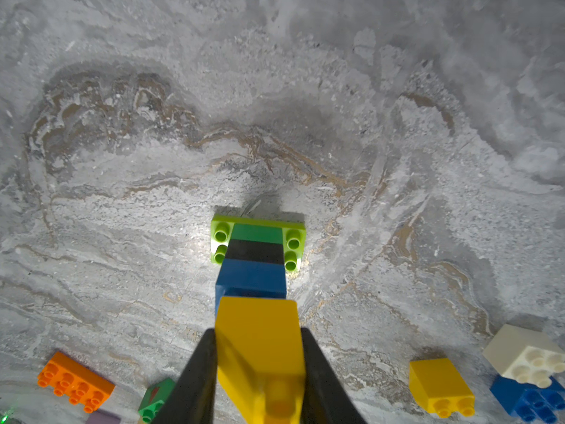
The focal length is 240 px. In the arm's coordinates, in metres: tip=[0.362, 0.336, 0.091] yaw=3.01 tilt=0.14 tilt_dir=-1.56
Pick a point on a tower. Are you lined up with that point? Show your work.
Tower: pixel (250, 275)
Going straight down, the gripper lands at: (261, 343)
Offset right in the image ≈ -0.006 m
Offset up in the image ≈ 0.014 m
Image right, in the arm's axes = (cos(yaw), sin(yaw)) = (cos(3.01), sin(3.01)) = (-0.991, 0.131)
Image up, in the arm's axes = (-sin(yaw), cos(yaw)) = (-0.131, -0.991)
Move = offset right × image right + offset up × image up = -0.006 × (-0.991, 0.131) + 0.014 × (-0.131, -0.991) = (0.004, -0.015) m
Target = tip + move = (0.362, 0.336) + (0.004, -0.015) = (0.366, 0.321) m
Length of the move = √(0.004² + (-0.015)²) = 0.016 m
Lined up (within 0.02 m)? 0.016 < 0.02, so yes
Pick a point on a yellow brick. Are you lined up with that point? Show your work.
Yellow brick: pixel (257, 315)
Going straight down, the gripper lands at: (261, 343)
Offset right in the image ≈ -0.002 m
Offset up in the image ≈ 0.015 m
Image right, in the arm's axes = (cos(yaw), sin(yaw)) = (cos(3.01), sin(3.01)) = (-0.991, 0.131)
Image up, in the arm's axes = (-sin(yaw), cos(yaw)) = (-0.131, -0.991)
Move = offset right × image right + offset up × image up = -0.002 × (-0.991, 0.131) + 0.015 × (-0.131, -0.991) = (0.000, -0.015) m
Target = tip + move = (0.362, 0.336) + (0.000, -0.015) = (0.362, 0.321) m
Length of the move = √(0.000² + (-0.015)²) = 0.015 m
Lined up (within 0.02 m)? 0.015 < 0.02, so yes
